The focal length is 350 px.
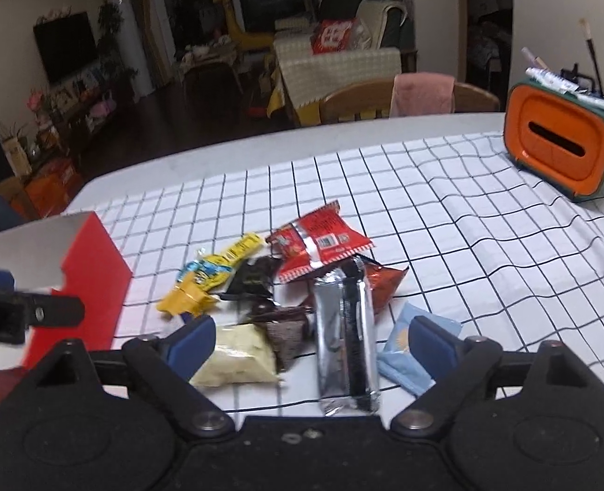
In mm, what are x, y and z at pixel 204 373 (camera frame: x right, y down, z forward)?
(-80, 105, 267)

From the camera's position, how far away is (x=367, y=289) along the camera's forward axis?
11.02 inches

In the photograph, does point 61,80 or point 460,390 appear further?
point 61,80

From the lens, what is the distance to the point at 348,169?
51.9 centimetres

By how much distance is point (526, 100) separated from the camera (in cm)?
39.6

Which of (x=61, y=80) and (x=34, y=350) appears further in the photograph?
(x=61, y=80)

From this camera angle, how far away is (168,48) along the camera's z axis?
395.8 centimetres

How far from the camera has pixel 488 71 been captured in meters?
2.62

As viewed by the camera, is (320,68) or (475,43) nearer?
(320,68)

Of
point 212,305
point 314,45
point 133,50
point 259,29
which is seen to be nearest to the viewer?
point 212,305

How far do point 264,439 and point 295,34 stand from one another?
4360 mm

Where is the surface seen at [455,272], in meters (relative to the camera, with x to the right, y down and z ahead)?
(0.162, 0.029, 0.344)

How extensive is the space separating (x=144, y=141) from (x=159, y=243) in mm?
2652

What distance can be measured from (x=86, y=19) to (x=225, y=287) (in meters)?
4.33

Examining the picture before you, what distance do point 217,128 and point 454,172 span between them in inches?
93.60

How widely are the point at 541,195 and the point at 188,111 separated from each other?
3.18 meters

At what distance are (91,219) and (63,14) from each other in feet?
12.82

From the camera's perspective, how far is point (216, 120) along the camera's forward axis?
105.29 inches

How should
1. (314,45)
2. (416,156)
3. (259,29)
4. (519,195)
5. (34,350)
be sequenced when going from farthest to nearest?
(259,29) > (314,45) > (416,156) > (519,195) > (34,350)

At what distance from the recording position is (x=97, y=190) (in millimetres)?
624

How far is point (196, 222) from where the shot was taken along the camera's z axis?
18.83 inches

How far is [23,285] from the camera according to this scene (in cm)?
41.8

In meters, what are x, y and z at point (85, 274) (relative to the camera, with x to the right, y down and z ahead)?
(-0.227, 0.031, 0.316)
